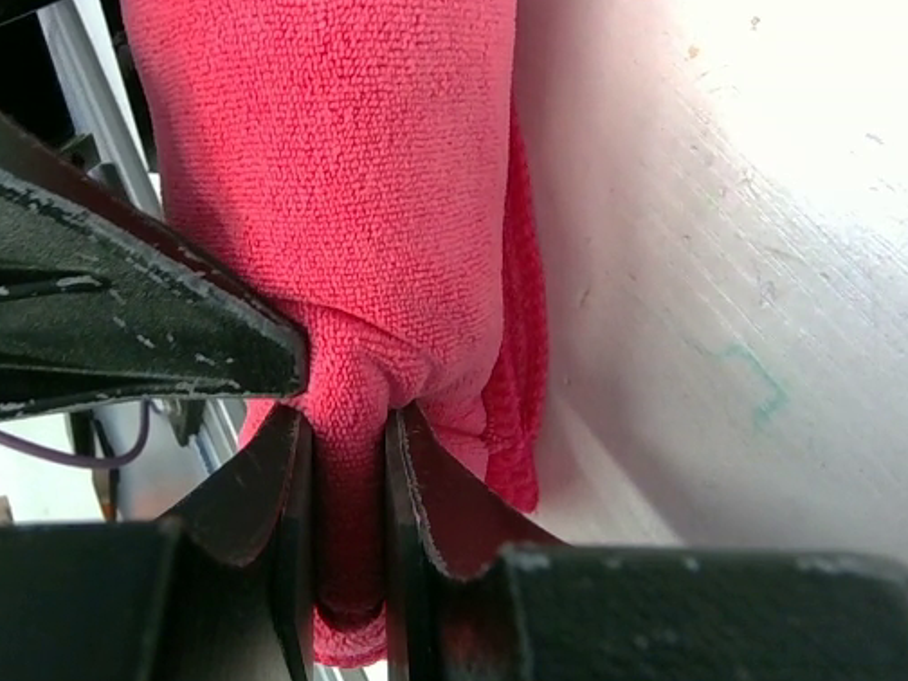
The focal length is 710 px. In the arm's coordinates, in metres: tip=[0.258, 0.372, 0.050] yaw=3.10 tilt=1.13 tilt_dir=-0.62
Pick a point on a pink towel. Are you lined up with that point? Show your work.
Pink towel: at (321, 17)
Going straight down, the gripper lands at: (501, 361)
Error right in the image ~ 0.020 m (measured in the arm's xy plane; from this camera angle, the point appears left of the landing spot)
Error up in the image ~ 0.074 m
Image right, in the arm's axes = (cos(yaw), sin(yaw)) = (cos(3.10), sin(3.10)) = (-0.999, 0.042)
Image up, in the arm's axes = (-sin(yaw), cos(yaw)) = (-0.042, -0.999)
Move = error right * image right + error up * image up = 0.020 * (-0.999, 0.042) + 0.074 * (-0.042, -0.999) = (-0.023, -0.073) m
Goal = tip + move = (0.258, 0.372) + (-0.023, -0.073) = (0.235, 0.299) m
Length of the move = sqrt((-0.023)**2 + (-0.073)**2) = 0.077 m
Lined up (within 0.02 m)? 0.077 >= 0.02, so no
